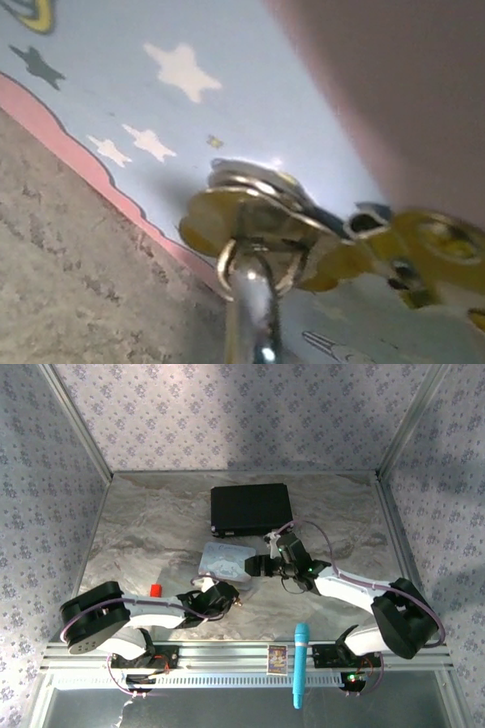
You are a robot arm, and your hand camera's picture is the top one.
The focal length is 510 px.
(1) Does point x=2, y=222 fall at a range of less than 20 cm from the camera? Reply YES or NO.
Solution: YES
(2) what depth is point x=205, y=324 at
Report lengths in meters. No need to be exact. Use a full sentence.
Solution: Looking through the camera, point x=205, y=324 is about 0.11 m away.
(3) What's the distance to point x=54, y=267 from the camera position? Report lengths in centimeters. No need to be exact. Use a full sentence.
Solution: Point x=54, y=267 has a depth from the camera of 8 cm.
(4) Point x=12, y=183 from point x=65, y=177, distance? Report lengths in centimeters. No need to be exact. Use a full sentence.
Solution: The distance separating point x=12, y=183 and point x=65, y=177 is roughly 1 cm.
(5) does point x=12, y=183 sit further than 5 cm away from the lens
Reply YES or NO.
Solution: YES
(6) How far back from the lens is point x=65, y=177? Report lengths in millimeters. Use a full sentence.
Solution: Measured from the camera, point x=65, y=177 is 84 mm away.
